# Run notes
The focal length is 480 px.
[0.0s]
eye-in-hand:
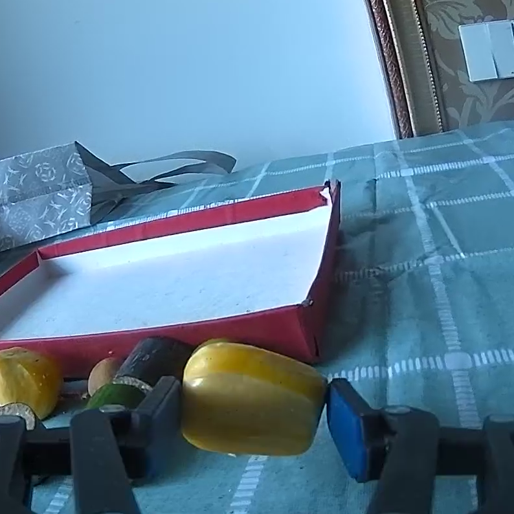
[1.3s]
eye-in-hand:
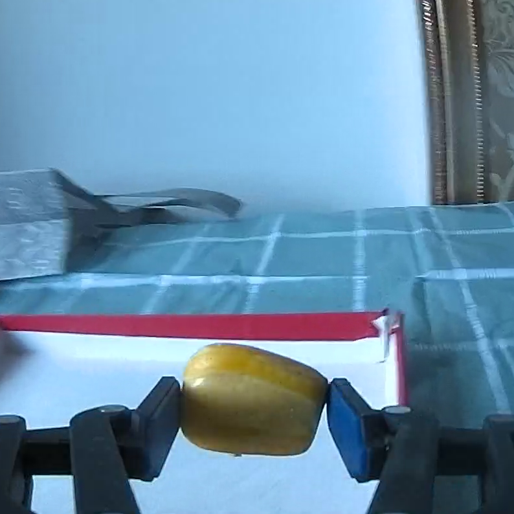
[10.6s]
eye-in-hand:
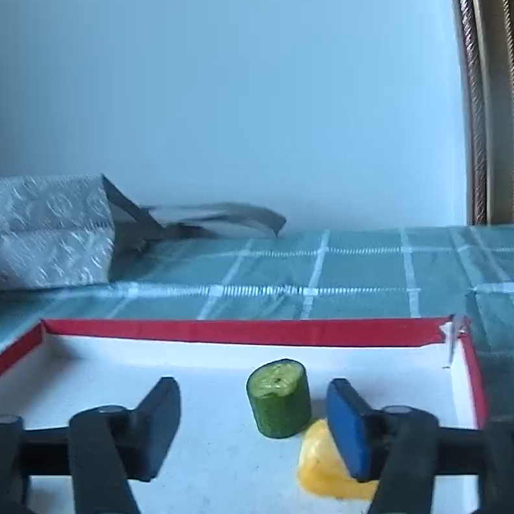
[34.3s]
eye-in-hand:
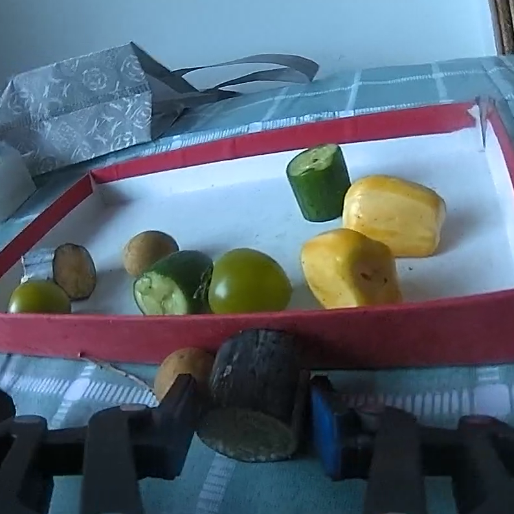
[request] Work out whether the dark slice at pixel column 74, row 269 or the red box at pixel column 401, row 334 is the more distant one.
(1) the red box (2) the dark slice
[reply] 2
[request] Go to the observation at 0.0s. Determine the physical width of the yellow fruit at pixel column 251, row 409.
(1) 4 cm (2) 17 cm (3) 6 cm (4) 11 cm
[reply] 1
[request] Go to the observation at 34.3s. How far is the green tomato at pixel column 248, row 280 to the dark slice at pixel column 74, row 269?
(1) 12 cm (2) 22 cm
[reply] 1
